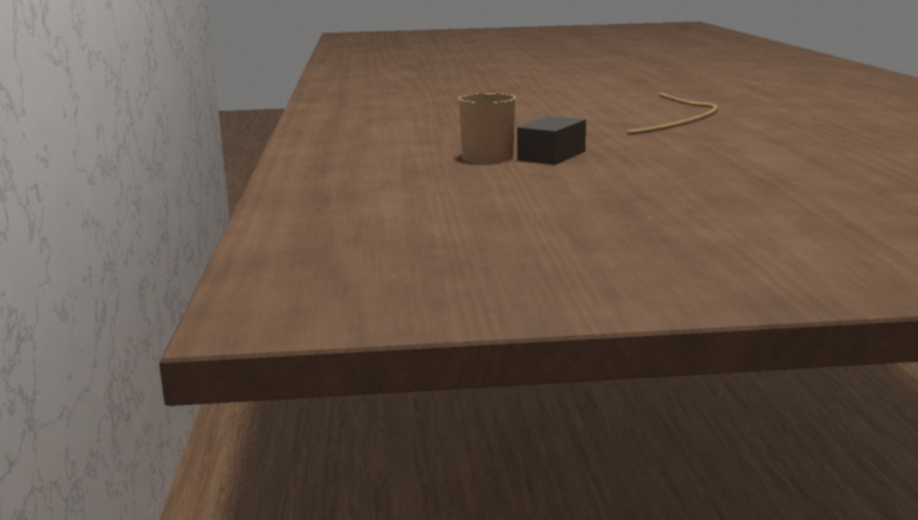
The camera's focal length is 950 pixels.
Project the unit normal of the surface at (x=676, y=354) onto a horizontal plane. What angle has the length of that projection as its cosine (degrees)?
0°
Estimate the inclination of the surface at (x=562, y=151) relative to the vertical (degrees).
0°
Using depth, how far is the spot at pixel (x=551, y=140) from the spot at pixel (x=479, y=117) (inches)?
3.0 in
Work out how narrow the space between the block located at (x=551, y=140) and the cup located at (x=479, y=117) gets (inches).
0.2 in
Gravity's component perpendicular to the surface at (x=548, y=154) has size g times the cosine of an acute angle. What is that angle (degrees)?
90°
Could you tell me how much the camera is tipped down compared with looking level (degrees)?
19°
